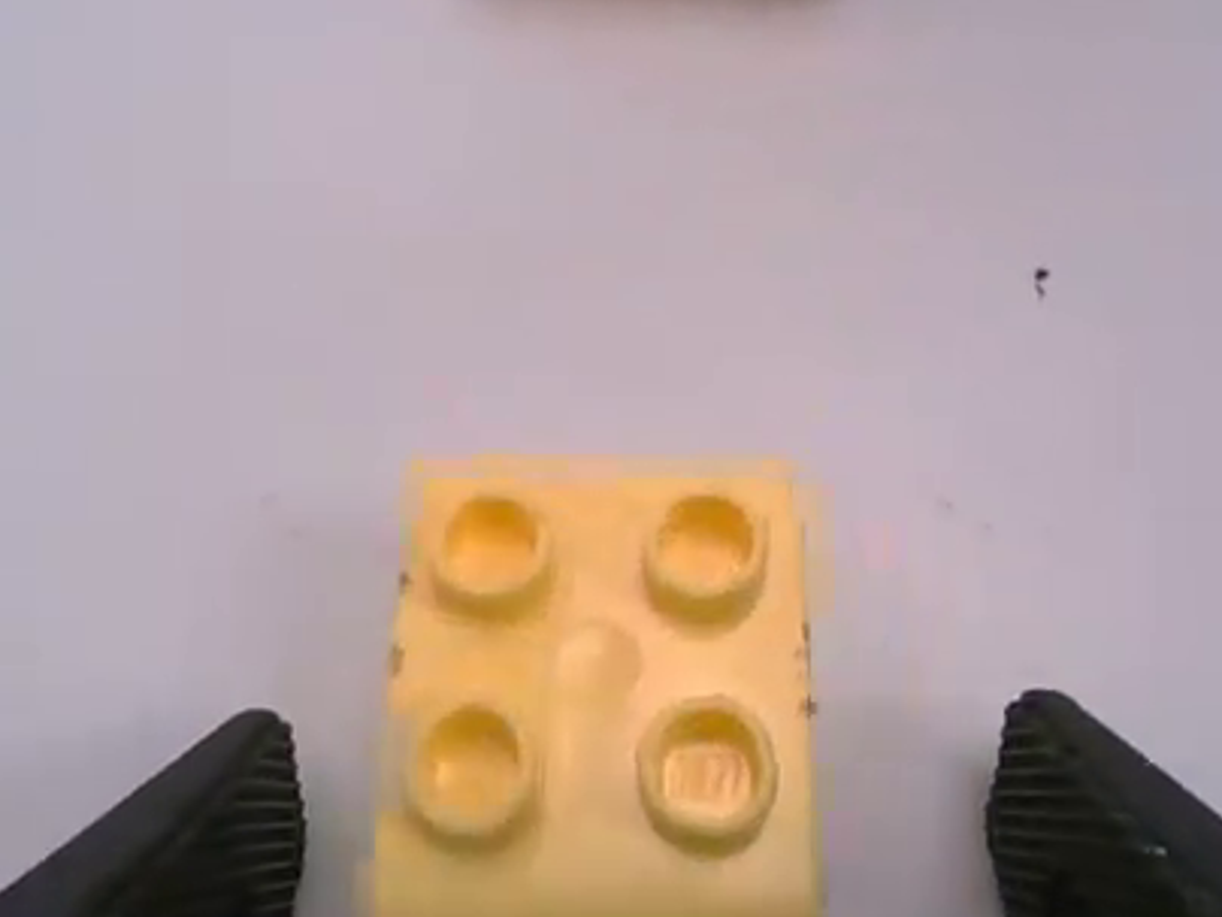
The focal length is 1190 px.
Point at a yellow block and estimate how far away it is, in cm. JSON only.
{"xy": [594, 864], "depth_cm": 7.9}
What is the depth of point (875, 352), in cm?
12.2
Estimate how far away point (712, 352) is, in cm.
12.3
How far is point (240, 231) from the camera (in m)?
0.134
